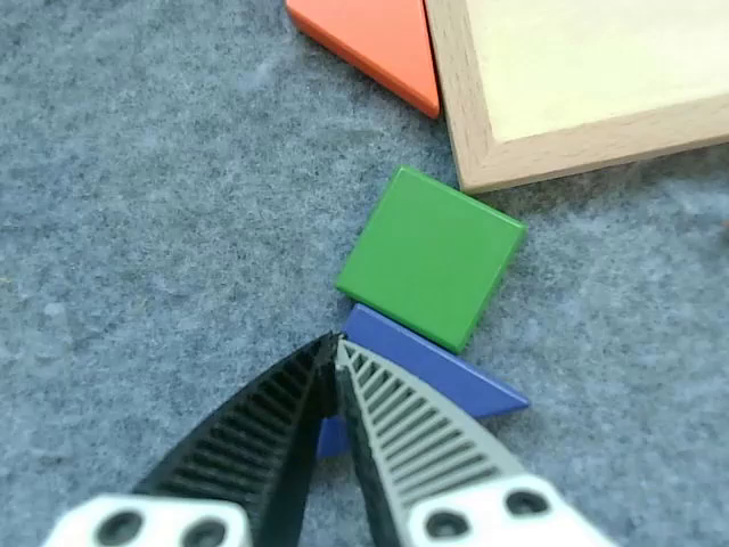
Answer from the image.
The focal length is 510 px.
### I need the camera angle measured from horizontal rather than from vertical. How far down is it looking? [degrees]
82°

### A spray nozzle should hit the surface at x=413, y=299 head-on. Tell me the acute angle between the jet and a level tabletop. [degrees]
89°

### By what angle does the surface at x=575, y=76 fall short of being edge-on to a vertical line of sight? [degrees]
88°

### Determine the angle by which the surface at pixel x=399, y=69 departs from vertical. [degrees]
89°

